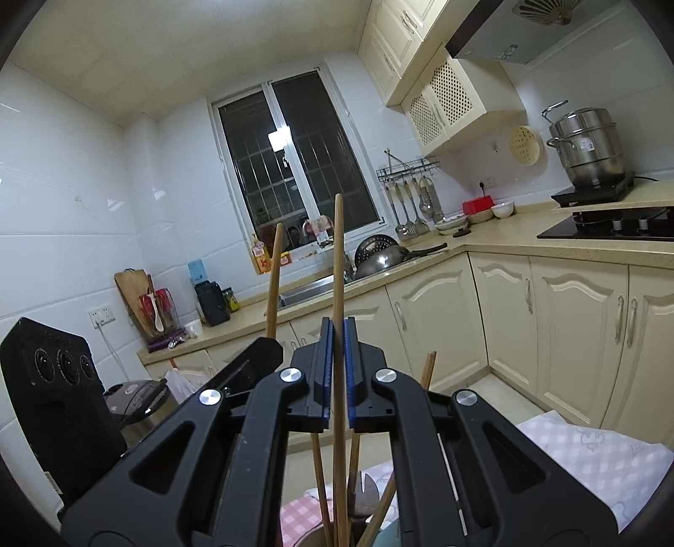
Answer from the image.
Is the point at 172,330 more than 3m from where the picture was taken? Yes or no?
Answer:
no
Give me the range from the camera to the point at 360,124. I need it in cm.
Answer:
About 160.4cm from the camera.
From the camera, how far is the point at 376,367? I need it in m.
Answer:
Roughly 0.088m.
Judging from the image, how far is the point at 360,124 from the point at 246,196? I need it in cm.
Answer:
Straight line: 91.8cm.
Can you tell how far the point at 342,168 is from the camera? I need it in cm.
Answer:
About 170.8cm.
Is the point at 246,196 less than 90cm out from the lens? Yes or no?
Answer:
no
